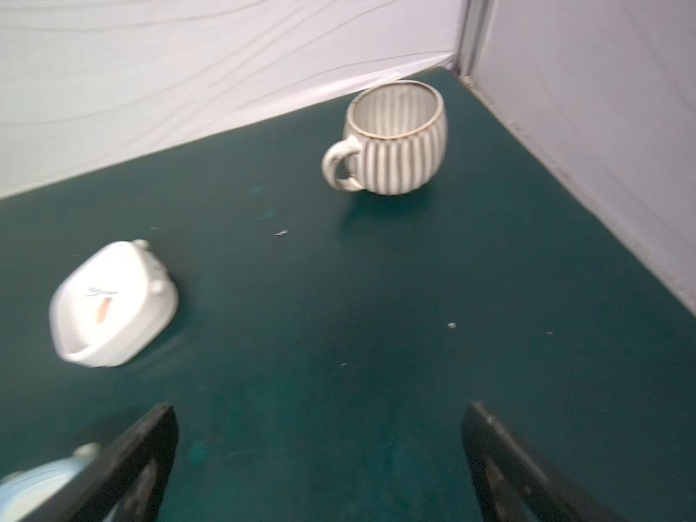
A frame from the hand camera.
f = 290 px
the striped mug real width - 10 cm
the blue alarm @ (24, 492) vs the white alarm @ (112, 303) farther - the white alarm
